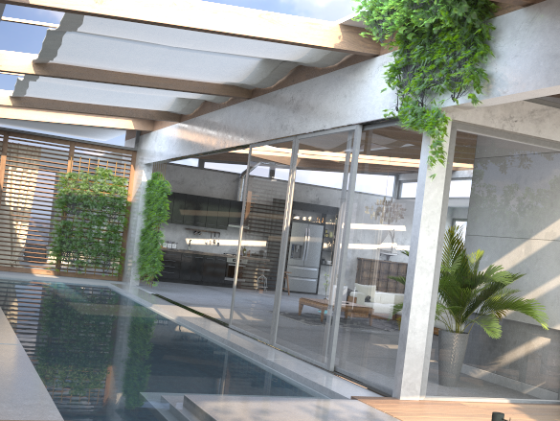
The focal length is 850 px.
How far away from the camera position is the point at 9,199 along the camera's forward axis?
20.0 m

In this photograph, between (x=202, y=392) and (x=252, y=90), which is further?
(x=252, y=90)

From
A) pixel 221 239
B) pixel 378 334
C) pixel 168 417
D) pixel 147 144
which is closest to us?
pixel 168 417

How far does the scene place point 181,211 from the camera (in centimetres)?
2225

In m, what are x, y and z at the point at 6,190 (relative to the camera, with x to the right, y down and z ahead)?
(-6.16, -0.44, 19.96)

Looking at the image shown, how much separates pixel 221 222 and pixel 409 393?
15.2 meters

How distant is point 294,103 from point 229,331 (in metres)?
3.40

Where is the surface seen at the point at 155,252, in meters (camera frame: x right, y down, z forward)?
(-2.61, 0.90, 18.21)

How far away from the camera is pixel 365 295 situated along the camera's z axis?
886 cm

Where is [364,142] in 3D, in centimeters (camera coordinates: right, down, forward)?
(93, -75, 934)

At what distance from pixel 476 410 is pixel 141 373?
10.5ft

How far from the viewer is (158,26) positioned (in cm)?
906

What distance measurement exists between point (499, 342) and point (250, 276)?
4649mm

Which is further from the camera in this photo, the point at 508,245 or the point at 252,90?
the point at 252,90

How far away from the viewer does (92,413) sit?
6325 millimetres

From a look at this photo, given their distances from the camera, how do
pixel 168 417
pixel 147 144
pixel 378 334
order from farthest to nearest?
pixel 147 144 → pixel 378 334 → pixel 168 417

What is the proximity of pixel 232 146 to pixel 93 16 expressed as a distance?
4891 mm

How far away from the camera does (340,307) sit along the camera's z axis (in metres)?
9.26

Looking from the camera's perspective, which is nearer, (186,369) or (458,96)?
(458,96)

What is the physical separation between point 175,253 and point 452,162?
1472 cm

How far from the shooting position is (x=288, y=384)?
8.51m

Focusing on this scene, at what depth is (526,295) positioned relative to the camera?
27.2 ft

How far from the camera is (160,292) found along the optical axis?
18013 mm
